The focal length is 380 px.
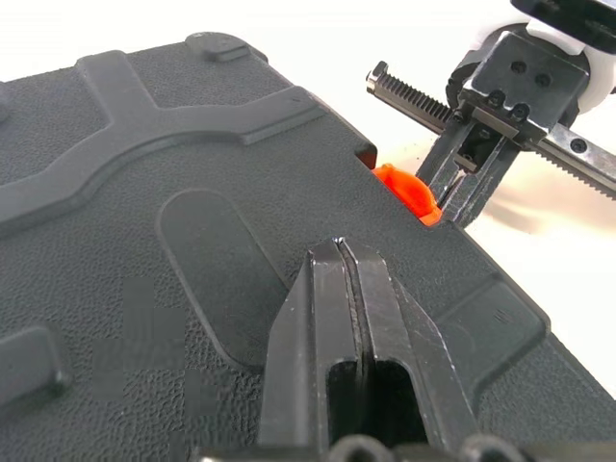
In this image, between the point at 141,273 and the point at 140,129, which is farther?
the point at 140,129

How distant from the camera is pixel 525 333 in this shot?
103mm

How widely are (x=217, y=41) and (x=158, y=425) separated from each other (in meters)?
0.155

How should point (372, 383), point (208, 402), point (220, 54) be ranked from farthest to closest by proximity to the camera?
point (220, 54)
point (208, 402)
point (372, 383)

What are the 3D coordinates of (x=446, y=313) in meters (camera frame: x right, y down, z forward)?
(0.038, 0.022, 0.103)

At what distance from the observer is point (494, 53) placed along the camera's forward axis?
13.6 cm

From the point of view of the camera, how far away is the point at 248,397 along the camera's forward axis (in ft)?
0.276

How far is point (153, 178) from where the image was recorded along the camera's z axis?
123 millimetres

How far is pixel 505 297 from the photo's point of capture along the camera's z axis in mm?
109

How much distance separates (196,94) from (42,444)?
12.3 centimetres

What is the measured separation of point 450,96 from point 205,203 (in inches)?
4.86

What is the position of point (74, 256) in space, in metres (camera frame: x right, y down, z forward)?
(-0.063, 0.006, 0.103)

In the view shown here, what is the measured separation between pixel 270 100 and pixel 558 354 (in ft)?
0.418

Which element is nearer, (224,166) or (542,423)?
(542,423)

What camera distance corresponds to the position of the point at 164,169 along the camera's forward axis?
0.412 ft

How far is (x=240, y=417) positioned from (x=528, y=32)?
156 mm

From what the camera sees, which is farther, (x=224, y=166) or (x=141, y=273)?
(x=224, y=166)

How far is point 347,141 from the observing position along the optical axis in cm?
14.1

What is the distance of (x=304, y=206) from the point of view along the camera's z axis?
0.391ft

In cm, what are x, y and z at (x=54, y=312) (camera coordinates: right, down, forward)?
(-6.3, 2.0, 9.3)

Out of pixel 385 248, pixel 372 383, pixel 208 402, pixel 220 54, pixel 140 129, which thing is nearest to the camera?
pixel 372 383

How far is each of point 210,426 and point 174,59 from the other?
15.0 centimetres

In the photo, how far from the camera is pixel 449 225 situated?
12.1 cm
